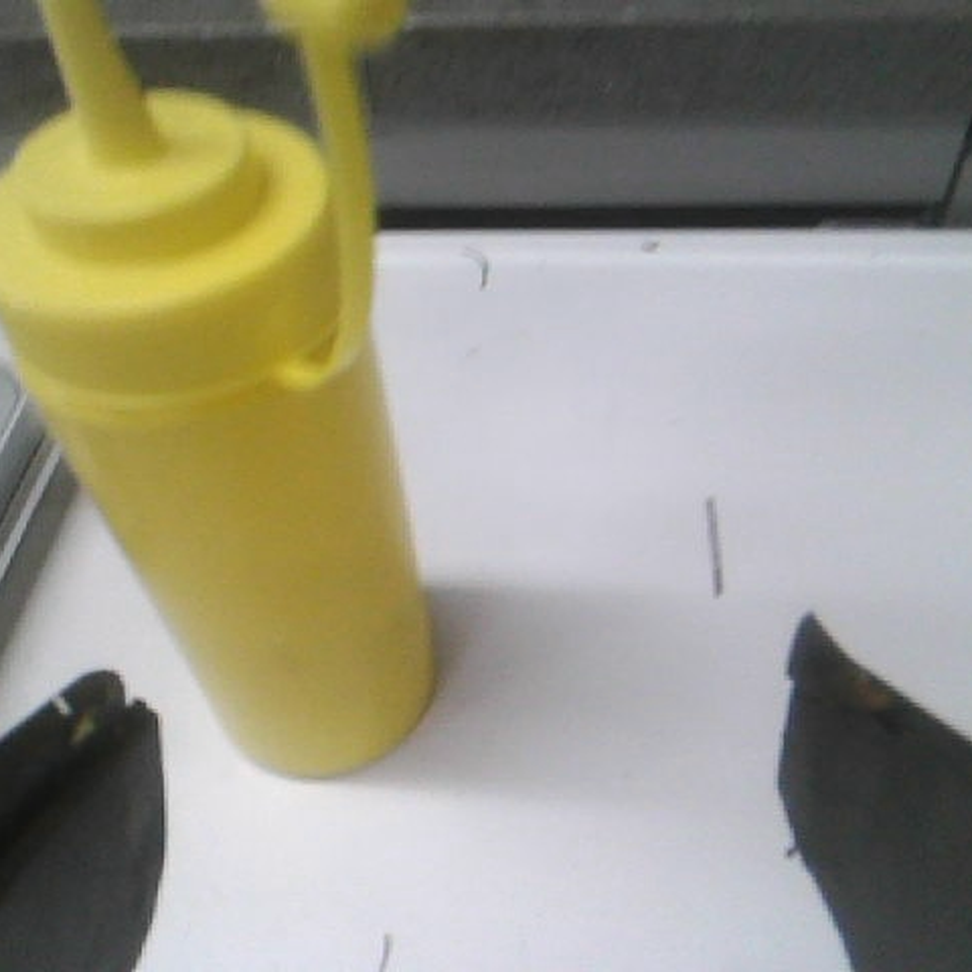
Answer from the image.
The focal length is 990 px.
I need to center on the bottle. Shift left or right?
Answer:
left
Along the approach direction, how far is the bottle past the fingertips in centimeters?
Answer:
5.0 centimeters
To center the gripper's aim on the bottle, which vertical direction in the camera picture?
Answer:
up
